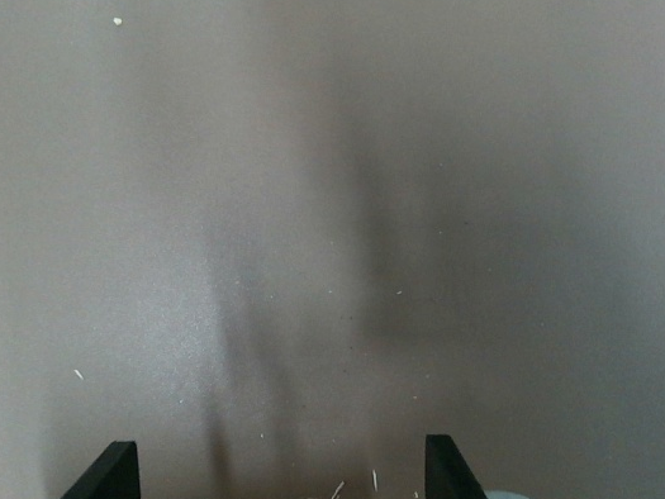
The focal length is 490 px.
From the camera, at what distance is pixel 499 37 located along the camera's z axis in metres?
0.269

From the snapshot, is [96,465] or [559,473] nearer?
[96,465]

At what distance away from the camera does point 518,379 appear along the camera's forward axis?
26.3cm

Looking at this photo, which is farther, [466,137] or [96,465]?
[466,137]

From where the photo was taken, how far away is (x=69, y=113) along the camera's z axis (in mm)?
260

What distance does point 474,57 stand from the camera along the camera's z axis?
0.269 metres

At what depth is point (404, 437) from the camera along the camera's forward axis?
0.259 m

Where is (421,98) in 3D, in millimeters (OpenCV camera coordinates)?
(47, -81, 267)

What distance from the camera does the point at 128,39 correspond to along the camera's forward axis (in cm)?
26.3

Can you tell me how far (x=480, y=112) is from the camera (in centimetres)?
26.7

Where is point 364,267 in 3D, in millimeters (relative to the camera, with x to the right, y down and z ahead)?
(17, 10, 262)

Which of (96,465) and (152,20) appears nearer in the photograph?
(96,465)

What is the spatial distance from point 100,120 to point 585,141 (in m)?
0.260

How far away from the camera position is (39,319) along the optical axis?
255mm

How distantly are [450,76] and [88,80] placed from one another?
0.194 m

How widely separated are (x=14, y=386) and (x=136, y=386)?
0.217 feet

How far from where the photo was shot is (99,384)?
0.255 metres

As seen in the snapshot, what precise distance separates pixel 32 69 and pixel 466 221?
0.247 m

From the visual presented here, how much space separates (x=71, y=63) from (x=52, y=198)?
0.073m

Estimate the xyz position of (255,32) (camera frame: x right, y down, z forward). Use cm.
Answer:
(-4.2, -11.6, 26.5)

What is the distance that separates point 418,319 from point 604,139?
0.139 meters
